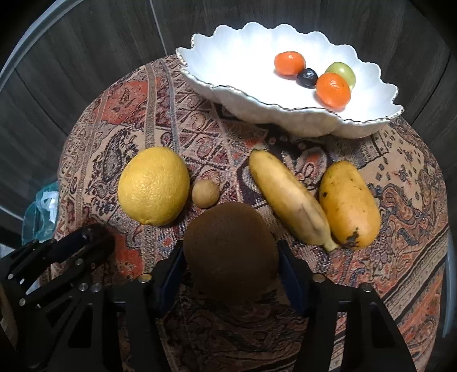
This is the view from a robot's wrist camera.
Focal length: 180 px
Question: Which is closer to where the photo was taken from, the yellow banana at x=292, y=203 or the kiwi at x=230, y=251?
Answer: The kiwi is the nearer one.

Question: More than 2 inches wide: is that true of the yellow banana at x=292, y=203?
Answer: No

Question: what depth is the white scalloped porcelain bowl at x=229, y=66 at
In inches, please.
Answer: That's 8.1 inches.

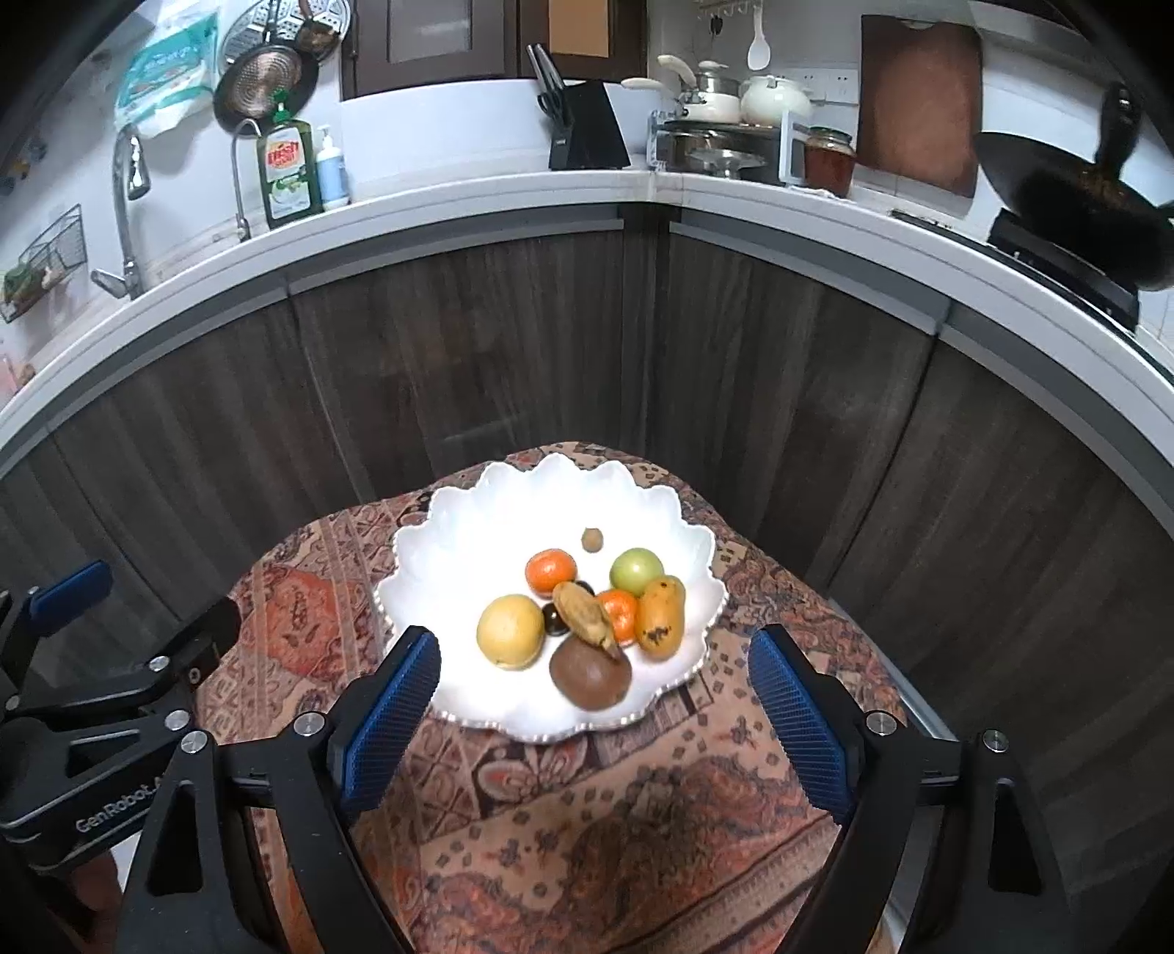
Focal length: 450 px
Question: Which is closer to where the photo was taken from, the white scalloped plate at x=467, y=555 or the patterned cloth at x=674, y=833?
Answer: The patterned cloth is the nearer one.

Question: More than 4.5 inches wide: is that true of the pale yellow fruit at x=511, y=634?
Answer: No

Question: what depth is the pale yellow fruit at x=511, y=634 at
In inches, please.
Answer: That's 13.0 inches.

